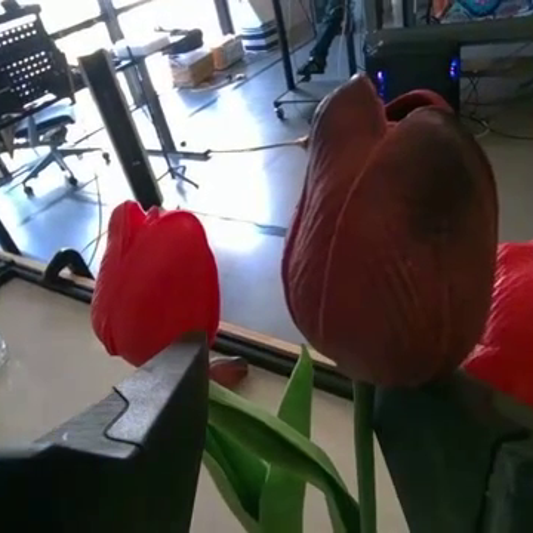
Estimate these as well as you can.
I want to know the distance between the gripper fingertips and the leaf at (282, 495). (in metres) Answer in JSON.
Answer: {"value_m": 0.054}
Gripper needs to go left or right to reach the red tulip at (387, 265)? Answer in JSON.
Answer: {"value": "right"}
